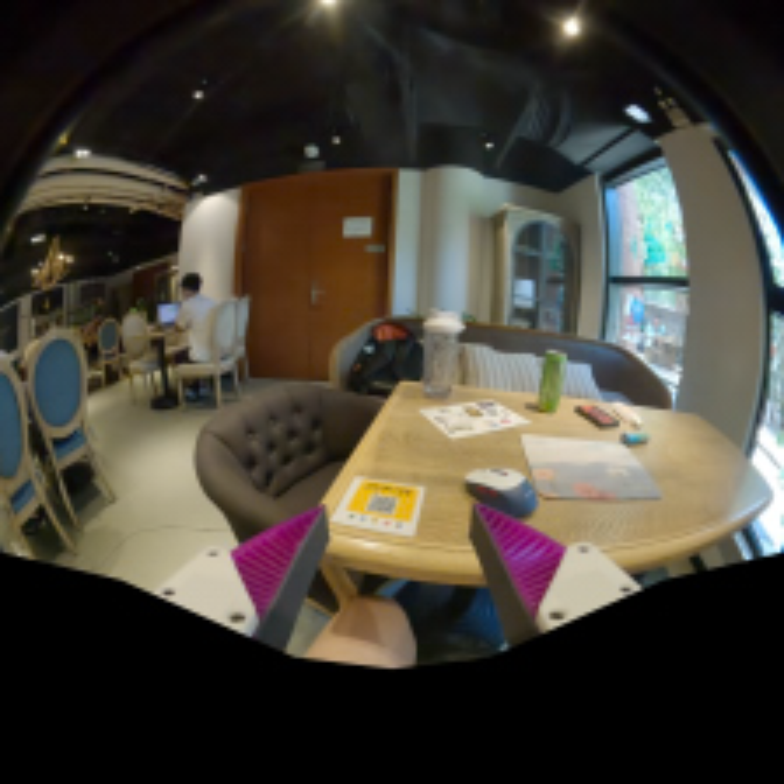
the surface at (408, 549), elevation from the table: 0.0 inches
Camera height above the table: 10.3 inches
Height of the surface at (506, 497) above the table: 1.1 inches
